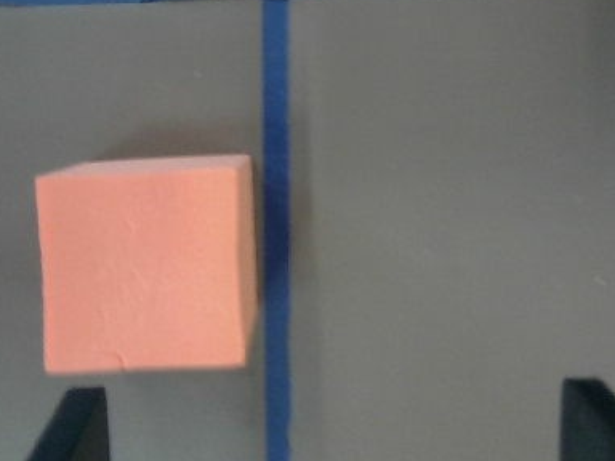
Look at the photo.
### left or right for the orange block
left

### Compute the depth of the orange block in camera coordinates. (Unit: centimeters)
about 21.9 centimeters

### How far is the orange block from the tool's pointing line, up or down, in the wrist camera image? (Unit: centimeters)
2.1 centimeters up

